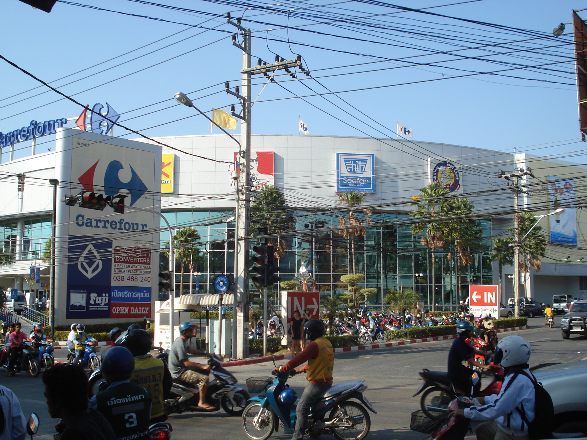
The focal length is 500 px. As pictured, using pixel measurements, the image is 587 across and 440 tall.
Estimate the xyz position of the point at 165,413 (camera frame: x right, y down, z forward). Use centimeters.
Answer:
(-120, 182, 475)

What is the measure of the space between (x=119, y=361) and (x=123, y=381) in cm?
15

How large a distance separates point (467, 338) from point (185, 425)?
4.91 meters

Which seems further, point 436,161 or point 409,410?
point 436,161

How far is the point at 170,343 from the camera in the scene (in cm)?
2006

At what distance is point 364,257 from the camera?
5347cm

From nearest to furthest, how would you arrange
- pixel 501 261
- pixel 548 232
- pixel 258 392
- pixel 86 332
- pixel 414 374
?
pixel 258 392 < pixel 414 374 < pixel 86 332 < pixel 501 261 < pixel 548 232

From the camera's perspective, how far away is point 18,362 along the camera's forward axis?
1462 centimetres

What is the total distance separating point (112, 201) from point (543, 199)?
5608cm

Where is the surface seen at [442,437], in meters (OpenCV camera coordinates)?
(1.43, 2.10, 4.87)

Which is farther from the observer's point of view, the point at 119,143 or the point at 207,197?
the point at 207,197

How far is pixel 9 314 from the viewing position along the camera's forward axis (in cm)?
3045

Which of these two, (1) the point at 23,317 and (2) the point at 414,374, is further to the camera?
(1) the point at 23,317

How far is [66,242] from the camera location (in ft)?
98.3

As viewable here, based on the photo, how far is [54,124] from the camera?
4038 cm

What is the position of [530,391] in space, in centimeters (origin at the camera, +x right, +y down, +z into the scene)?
(180, 130, 383)

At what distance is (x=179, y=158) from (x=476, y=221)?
3107 cm

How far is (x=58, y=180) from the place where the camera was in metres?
27.4

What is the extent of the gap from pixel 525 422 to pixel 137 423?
286 cm

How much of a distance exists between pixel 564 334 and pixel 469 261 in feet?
71.1

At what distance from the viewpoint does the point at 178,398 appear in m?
8.41

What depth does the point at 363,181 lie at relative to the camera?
172 feet

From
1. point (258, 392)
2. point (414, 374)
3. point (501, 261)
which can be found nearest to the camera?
point (258, 392)
